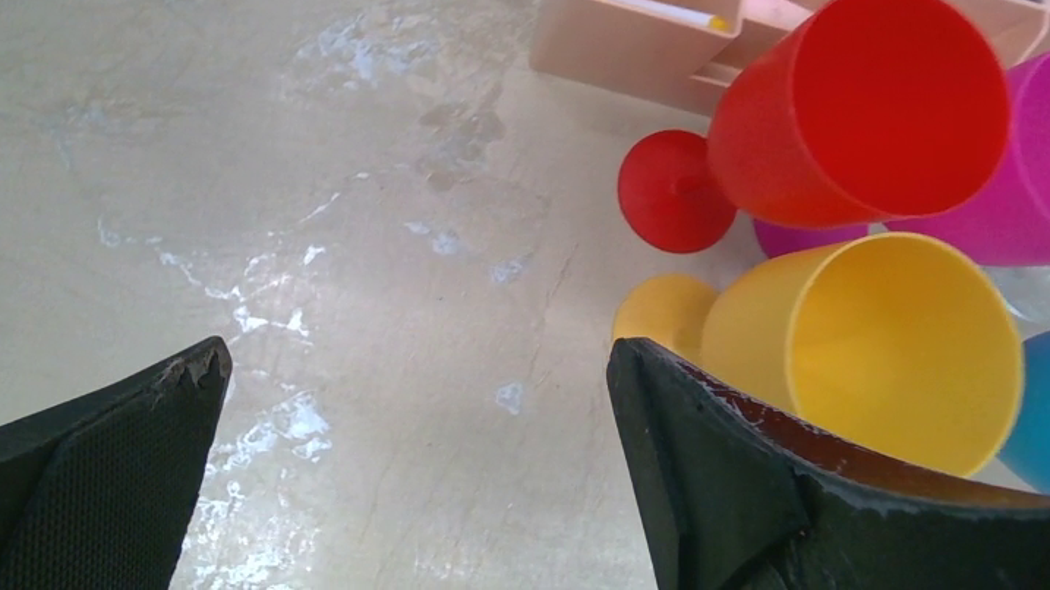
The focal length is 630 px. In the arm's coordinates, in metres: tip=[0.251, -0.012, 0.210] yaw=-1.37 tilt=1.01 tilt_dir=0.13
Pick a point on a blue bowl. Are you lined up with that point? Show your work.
Blue bowl: at (1039, 451)
Going straight down, the gripper lands at: (406, 352)
Gap right in the image ≈ 0.222 m
Gap up in the image ≈ -0.034 m
Image right, in the arm's axes = (cos(yaw), sin(yaw)) = (cos(-1.37), sin(-1.37)) = (0.199, -0.980)
Image up, in the arm's axes = (-sin(yaw), cos(yaw)) = (0.980, 0.199)
Move = gap right × image right + gap up × image up = 0.222 × (0.199, -0.980) + (-0.034) × (0.980, 0.199) = (0.011, -0.224) m
New position = tip + move = (0.251, -0.012) + (0.011, -0.224) = (0.262, -0.236) m
Distance to move = √(0.011² + (-0.224)²) = 0.224 m
Lined up (within 0.02 m)? 0.224 ≥ 0.02, so no
